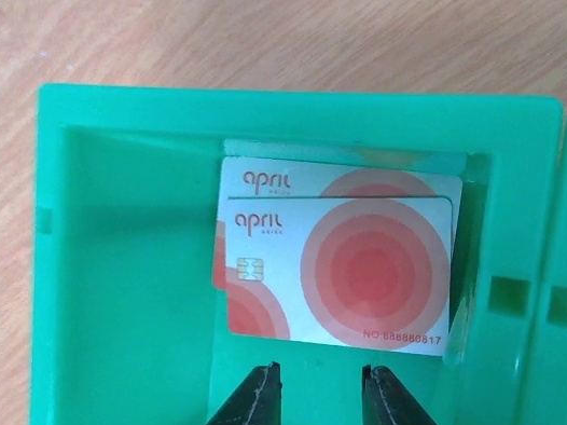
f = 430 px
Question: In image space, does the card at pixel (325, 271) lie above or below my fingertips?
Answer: above

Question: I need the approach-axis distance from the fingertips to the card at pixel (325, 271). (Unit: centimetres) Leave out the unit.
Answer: 6.4

